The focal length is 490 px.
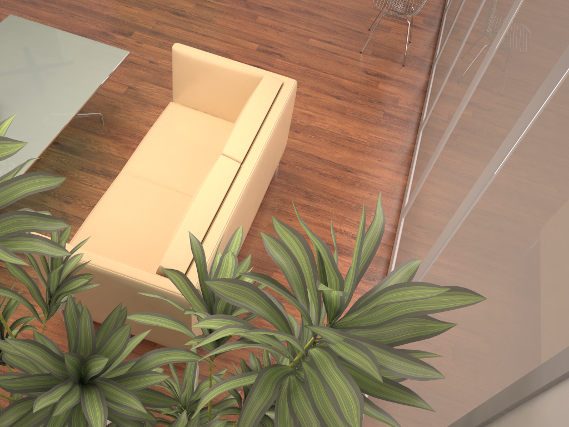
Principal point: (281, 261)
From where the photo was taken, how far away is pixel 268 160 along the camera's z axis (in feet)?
10.1

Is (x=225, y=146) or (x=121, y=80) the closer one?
(x=225, y=146)

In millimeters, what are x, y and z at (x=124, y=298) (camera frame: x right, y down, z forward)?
(-763, 184, 2395)

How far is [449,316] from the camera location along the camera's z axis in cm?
178

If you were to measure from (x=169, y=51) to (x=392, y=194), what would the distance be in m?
2.43

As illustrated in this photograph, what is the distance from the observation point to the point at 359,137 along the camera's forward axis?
4.19 metres

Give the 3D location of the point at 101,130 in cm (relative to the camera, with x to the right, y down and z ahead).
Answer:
(-139, -101, 382)

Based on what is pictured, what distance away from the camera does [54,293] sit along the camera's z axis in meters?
1.71

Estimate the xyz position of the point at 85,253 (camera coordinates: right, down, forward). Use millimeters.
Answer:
(-905, -37, 2275)

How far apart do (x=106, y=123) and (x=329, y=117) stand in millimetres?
1853

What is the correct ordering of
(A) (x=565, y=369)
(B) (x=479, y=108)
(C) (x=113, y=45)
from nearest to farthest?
(A) (x=565, y=369) → (B) (x=479, y=108) → (C) (x=113, y=45)

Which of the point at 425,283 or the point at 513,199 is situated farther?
the point at 513,199

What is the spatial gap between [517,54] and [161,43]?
3.45 metres

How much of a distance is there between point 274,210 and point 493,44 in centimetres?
175

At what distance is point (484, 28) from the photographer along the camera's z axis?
2.92 metres

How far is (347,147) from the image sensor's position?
4.10 m

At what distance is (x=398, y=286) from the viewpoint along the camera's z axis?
1.03 metres

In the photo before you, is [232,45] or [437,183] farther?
[232,45]

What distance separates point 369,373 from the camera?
0.90 meters

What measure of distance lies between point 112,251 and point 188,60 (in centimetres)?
141

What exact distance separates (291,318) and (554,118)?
0.97 m

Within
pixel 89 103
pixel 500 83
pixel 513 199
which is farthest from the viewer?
pixel 89 103

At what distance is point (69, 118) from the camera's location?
307 centimetres
